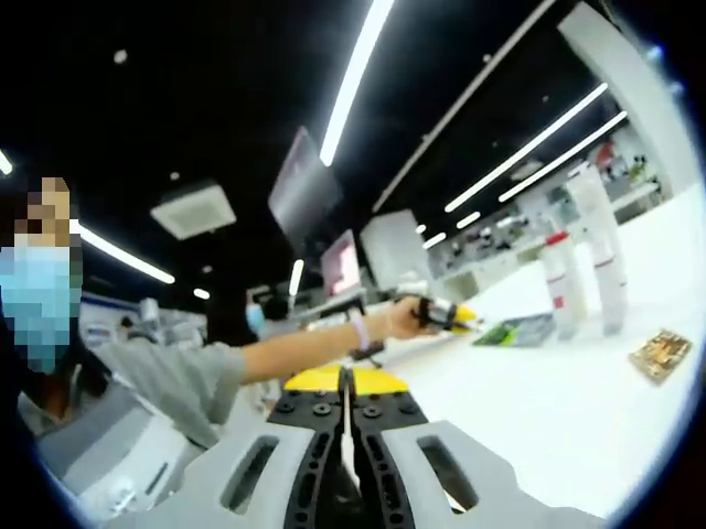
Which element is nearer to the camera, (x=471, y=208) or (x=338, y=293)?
(x=338, y=293)

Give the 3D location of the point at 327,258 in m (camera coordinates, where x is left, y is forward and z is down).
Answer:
(0.109, 1.167, -0.029)

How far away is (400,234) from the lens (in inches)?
197.07

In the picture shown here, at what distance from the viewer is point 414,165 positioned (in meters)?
3.625

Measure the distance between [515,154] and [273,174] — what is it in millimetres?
4528

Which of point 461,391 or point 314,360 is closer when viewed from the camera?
point 461,391

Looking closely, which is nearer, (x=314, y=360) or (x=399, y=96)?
(x=314, y=360)

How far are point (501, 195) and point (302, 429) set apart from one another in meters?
5.876

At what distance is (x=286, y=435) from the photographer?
0.173 feet

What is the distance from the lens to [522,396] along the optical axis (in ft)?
0.505

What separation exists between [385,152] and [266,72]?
2.217 m

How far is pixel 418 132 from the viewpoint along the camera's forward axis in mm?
2933

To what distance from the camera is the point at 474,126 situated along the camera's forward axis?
9.072ft

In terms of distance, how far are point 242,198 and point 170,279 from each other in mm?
2909

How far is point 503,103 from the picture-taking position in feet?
7.306

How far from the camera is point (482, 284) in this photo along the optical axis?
111.39 inches

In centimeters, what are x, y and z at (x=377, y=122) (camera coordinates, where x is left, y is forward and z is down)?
(-36.8, 259.8, -181.0)

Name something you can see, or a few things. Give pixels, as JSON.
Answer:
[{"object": "small patterned brown packet", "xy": [662, 355]}]
